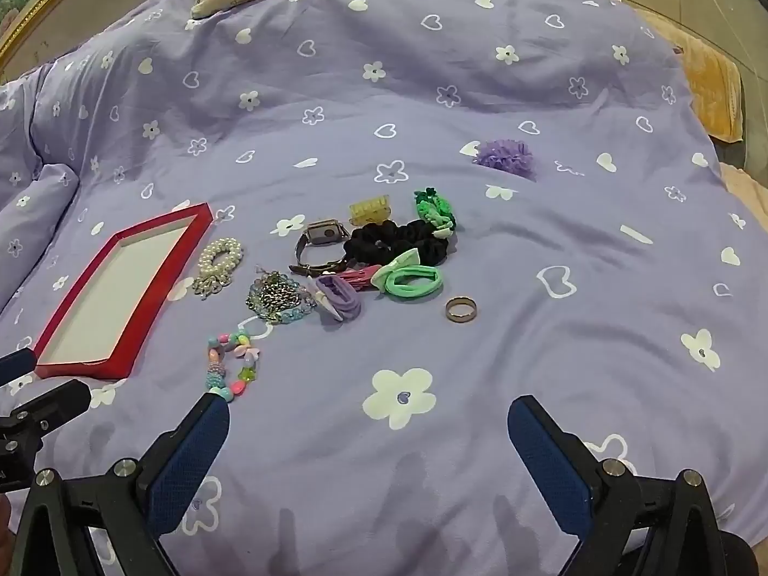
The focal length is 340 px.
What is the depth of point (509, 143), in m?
0.37
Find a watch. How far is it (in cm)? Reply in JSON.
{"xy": [327, 231], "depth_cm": 32.6}
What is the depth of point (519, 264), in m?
0.26
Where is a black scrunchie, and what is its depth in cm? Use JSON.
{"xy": [373, 244], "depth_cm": 30.1}
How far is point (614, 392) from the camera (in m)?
0.16
